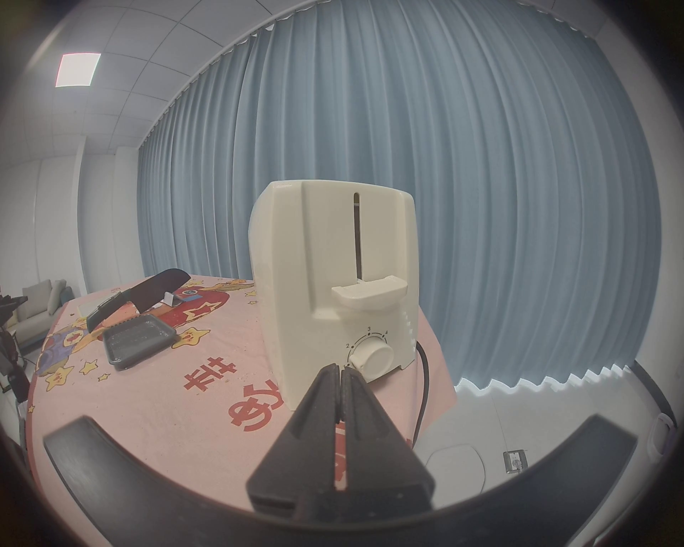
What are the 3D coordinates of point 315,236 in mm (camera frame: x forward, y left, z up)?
(106, 16, 21)

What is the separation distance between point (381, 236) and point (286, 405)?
0.149 m

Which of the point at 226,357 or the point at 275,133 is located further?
the point at 275,133

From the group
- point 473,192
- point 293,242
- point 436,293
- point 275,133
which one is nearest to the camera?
point 293,242

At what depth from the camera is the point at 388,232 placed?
0.439 feet

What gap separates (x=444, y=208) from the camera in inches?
28.75

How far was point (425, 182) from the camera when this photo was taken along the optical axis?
73.4 cm

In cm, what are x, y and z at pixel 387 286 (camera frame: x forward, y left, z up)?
(11.8, -2.9, -0.9)

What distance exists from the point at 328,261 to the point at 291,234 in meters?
0.028

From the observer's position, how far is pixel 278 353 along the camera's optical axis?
0.109 metres

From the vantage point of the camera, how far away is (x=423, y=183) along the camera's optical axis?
73.9cm

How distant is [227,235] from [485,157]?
5.189ft

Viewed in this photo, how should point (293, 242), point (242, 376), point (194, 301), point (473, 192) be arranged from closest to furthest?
point (293, 242) → point (242, 376) → point (194, 301) → point (473, 192)

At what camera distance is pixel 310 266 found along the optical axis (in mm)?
108

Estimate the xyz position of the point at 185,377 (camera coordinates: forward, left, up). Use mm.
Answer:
(139, 162, -108)

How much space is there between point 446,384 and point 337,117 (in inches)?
45.37

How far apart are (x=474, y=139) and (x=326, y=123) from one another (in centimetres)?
72.6

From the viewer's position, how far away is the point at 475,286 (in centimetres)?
75.4

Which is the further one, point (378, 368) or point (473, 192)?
point (473, 192)

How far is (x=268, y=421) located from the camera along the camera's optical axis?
0.355 ft

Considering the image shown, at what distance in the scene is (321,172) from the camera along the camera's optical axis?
2.885 ft

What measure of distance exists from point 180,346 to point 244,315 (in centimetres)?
12.0
